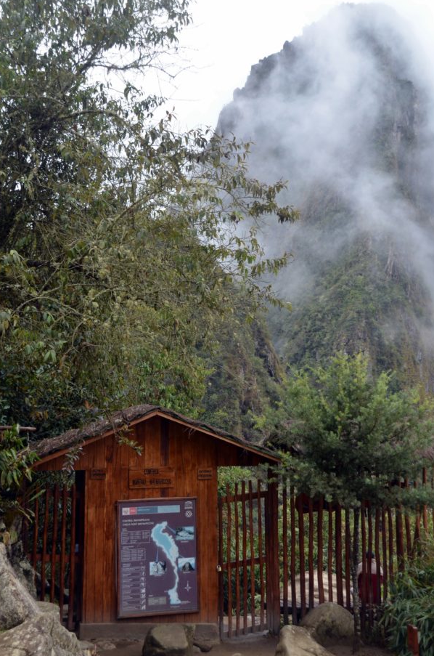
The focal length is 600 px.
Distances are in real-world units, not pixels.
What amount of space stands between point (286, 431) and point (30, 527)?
439cm

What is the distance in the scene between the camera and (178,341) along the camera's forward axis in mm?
7894

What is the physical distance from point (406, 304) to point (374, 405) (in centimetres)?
6640

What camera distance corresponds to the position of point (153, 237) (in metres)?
7.69

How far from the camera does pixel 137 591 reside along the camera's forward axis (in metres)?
7.54

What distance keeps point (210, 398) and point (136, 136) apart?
75.4 feet

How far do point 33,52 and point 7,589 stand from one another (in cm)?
642

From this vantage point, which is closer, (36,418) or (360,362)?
(360,362)

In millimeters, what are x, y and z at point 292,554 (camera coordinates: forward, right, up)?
(8159, 1028, -3070)

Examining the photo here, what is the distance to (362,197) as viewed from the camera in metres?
78.8

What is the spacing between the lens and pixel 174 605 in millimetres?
7638

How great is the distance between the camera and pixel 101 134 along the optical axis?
8.22 meters

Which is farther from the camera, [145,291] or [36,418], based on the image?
[36,418]

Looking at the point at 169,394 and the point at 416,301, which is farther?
the point at 416,301

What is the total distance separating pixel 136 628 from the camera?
7.49 meters

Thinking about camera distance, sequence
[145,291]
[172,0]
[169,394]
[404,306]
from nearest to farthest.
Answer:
[145,291] < [172,0] < [169,394] < [404,306]

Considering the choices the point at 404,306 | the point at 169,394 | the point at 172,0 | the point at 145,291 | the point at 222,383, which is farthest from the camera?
the point at 404,306

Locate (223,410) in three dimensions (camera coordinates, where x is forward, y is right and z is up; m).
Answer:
(28.85, 0.29, -3.93)

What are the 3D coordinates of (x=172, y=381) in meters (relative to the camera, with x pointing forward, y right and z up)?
(16.58, -1.23, -1.48)

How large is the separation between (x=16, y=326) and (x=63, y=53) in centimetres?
395

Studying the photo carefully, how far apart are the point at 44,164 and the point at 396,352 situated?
2363 inches

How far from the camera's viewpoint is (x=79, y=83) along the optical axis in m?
7.89

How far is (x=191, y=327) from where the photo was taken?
8.29 meters
